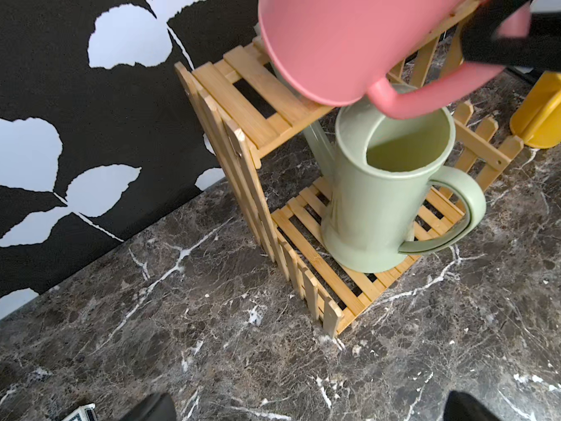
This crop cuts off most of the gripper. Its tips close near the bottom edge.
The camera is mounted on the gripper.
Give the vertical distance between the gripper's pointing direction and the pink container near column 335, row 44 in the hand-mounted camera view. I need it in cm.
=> The pink container is 10.8 cm up.
